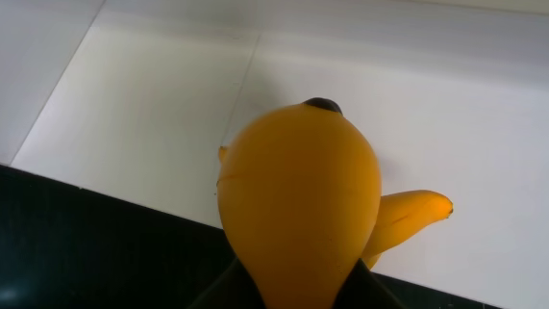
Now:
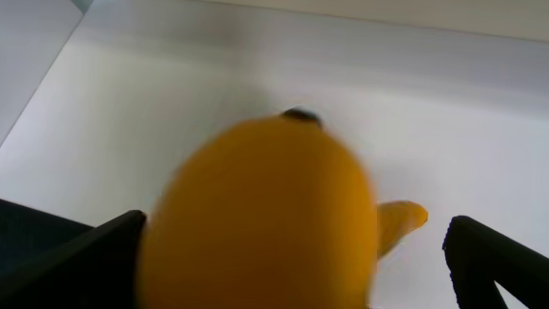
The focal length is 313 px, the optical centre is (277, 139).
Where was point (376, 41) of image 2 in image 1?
[395, 21]
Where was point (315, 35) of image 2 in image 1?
[334, 15]
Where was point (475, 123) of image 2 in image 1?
[495, 102]
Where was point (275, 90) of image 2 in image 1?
[294, 71]
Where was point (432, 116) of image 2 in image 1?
[451, 95]
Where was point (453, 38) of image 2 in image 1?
[474, 17]
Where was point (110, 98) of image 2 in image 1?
[133, 79]
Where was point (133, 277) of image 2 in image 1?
on the gripper
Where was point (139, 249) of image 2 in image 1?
on the gripper
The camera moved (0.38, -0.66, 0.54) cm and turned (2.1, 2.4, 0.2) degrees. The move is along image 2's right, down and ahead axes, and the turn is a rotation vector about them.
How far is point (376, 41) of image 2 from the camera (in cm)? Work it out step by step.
Match in image 1: (395, 21)
Lens distortion: small
Corrected for the turn = (395, 21) rotated by (-2.1, -2.4, -0.2) degrees = (378, 35)
Disparity in y = 35 − 41 = -6 px, too small to triangulate
Depth by eye ≈ 23.0 cm
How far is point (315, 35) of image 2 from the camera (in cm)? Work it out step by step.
Match in image 1: (334, 15)
Lens distortion: small
Corrected for the turn = (334, 15) rotated by (-2.1, -2.4, -0.2) degrees = (319, 29)
Disparity in y = 29 − 35 = -6 px, too small to triangulate
Depth by eye ≈ 24.0 cm
